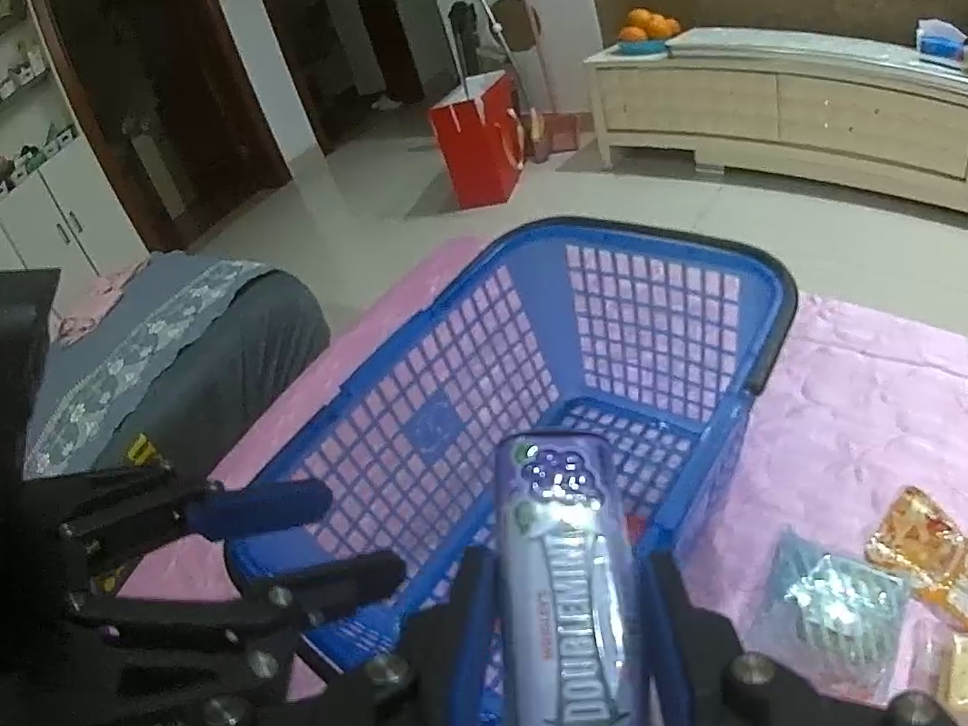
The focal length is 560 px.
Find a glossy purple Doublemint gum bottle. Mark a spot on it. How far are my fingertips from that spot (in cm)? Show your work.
Where the fingertips would meet: pixel (572, 573), depth ≈ 12.9 cm
Glossy purple Doublemint gum bottle: pixel (570, 602), depth ≈ 10.6 cm
Ahead = object depth - fingertip depth = 10.6 - 12.9 = -2.3 cm
Right of the fingertips ≈ -0.1 cm
Down from the fingertips ≈ -0.1 cm
Total distance = √(ahead² + right² + down²) = √((-2.3)² + (-0.1)² + (-0.1)²) = 2.3 cm
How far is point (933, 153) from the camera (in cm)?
110.2
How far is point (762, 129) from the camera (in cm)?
133.0
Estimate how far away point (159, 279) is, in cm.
85.2
